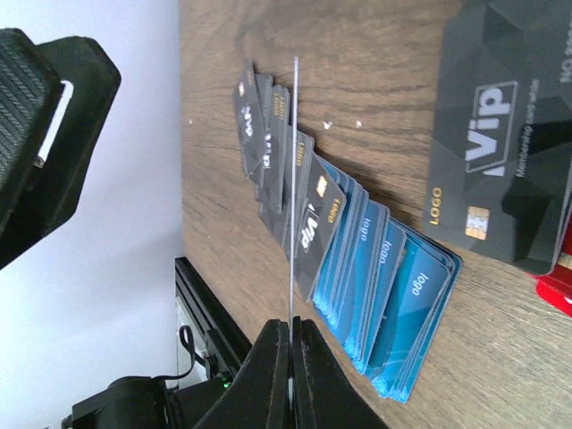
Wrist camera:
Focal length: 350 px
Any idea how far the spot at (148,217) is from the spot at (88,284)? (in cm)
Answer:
roughly 14.6cm
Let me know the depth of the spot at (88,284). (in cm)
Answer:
roughly 56.8cm
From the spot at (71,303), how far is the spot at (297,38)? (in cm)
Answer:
roughly 55.3cm
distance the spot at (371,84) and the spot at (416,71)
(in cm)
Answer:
roughly 2.7cm
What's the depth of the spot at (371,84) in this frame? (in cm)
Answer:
roughly 17.6cm
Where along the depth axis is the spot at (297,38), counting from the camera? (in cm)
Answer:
roughly 23.0cm
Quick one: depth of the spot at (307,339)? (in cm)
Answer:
roughly 8.0cm
